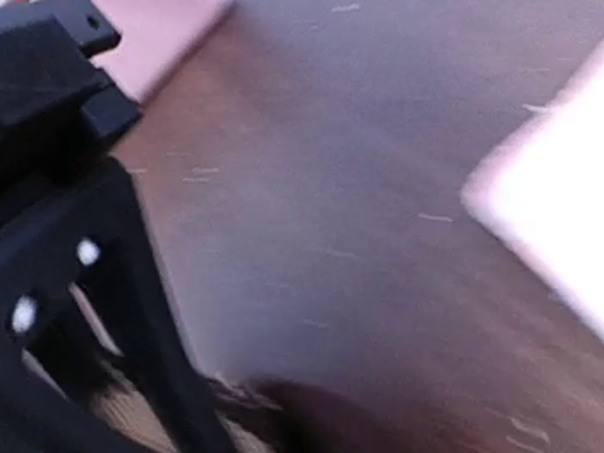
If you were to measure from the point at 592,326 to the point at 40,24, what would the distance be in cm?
12.3

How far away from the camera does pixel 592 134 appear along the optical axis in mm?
124

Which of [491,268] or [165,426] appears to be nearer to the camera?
[165,426]

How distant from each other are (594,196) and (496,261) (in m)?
0.03

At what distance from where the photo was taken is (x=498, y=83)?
0.17 meters

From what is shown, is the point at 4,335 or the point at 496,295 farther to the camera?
the point at 496,295

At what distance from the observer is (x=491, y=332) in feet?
0.42

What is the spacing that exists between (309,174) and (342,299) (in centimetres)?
5.4

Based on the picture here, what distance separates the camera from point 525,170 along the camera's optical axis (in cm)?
13.2

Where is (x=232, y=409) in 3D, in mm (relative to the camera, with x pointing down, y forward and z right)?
(46, 141, -18)

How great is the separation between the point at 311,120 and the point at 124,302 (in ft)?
0.39

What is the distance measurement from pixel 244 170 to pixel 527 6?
12.0 cm

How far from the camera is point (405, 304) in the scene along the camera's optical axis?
0.483ft

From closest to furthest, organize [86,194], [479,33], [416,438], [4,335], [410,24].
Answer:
1. [4,335]
2. [86,194]
3. [416,438]
4. [479,33]
5. [410,24]

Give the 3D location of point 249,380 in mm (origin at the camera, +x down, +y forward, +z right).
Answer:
(44, 165, -15)

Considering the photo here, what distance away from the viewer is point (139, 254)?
0.12 metres

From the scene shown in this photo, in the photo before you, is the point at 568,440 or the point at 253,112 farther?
the point at 253,112

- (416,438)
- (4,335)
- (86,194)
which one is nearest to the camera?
(4,335)

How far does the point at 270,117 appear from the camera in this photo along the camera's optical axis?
0.23 meters

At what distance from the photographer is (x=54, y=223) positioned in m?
0.10

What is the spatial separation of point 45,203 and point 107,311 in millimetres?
30

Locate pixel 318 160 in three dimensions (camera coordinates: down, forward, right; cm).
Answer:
(-2.3, 19.8, 0.5)

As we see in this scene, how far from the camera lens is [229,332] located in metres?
0.18
